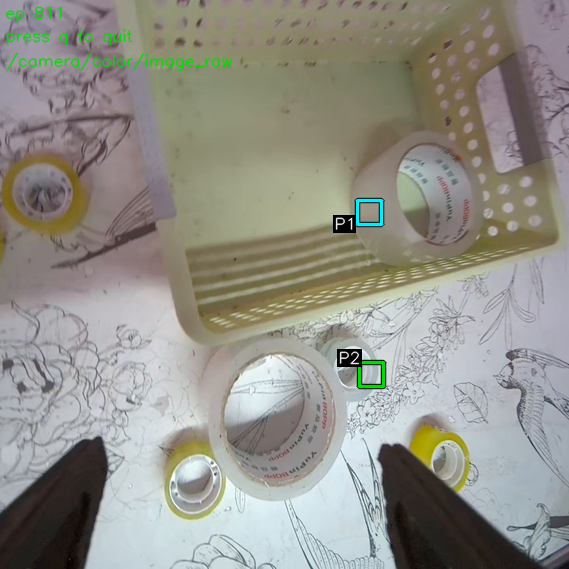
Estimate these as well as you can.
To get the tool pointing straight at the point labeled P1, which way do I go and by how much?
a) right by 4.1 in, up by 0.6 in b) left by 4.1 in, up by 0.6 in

a

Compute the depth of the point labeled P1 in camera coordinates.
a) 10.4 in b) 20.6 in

a

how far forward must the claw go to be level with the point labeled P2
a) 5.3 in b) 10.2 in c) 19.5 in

a

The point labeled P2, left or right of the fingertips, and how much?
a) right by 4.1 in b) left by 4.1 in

a

